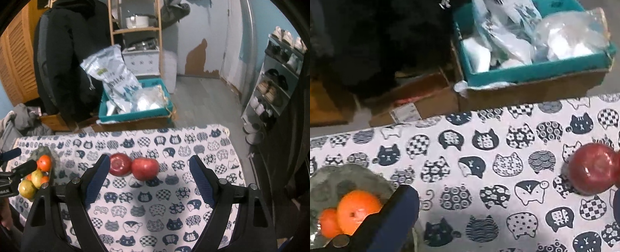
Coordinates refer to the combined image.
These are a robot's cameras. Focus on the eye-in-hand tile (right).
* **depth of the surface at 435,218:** 302 mm
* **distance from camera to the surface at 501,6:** 483 mm
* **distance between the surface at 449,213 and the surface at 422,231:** 43 mm
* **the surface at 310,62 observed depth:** 559 mm
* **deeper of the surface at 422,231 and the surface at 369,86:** the surface at 369,86
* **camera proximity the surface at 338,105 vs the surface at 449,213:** the surface at 449,213
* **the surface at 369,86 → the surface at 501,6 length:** 525 mm
